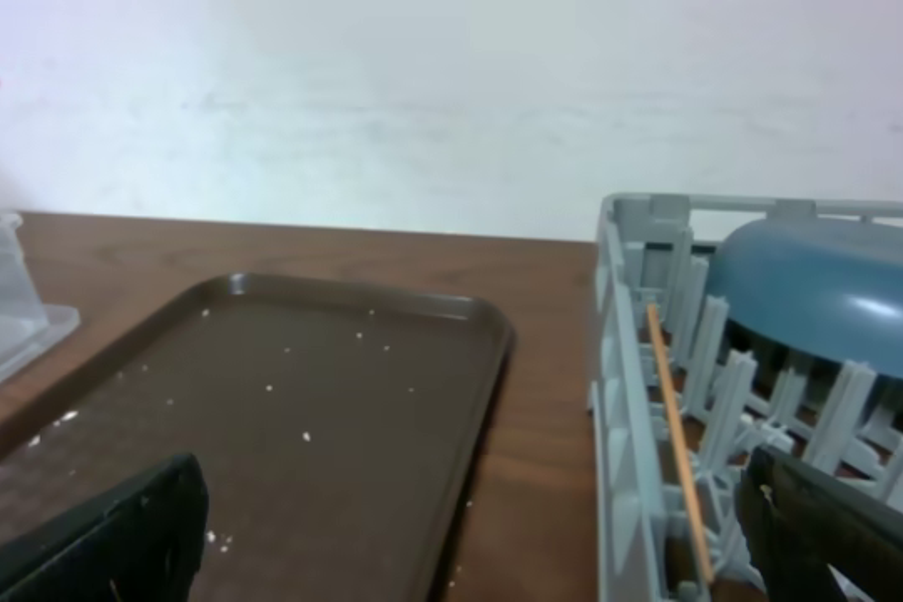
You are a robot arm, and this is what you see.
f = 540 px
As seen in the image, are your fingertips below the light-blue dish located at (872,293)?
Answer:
yes
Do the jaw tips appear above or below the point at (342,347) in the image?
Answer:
below
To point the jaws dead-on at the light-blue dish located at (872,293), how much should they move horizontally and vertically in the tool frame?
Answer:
20.8 cm to the right, 4.1 cm down
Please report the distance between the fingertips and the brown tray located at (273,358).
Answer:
35.8 cm
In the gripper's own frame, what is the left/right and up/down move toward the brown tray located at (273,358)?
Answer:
15.0 cm to the left, 14.6 cm down
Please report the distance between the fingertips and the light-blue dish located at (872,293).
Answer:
27.9 cm
